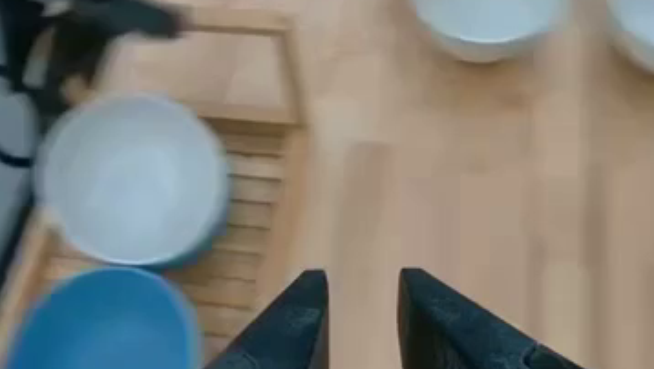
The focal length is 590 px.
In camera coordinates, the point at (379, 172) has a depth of twenty-four inches.
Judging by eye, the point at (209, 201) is nineteen inches from the camera.
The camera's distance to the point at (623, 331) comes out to twenty inches.
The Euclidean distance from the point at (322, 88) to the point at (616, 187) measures twelve inches.
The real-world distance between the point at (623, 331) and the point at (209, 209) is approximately fifteen inches.
